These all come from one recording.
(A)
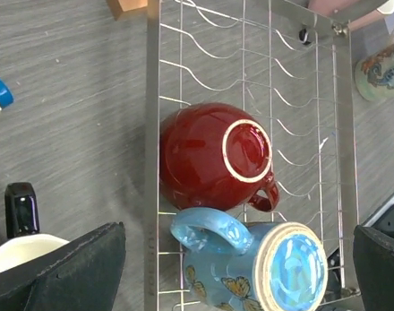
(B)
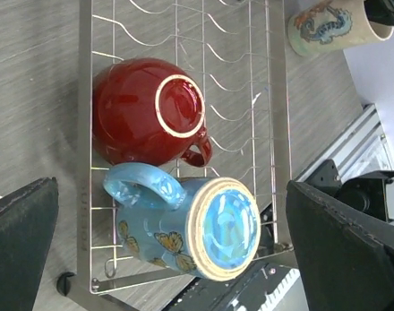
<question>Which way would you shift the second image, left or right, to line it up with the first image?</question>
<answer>right</answer>
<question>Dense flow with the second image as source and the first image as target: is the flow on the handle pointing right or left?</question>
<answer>right</answer>
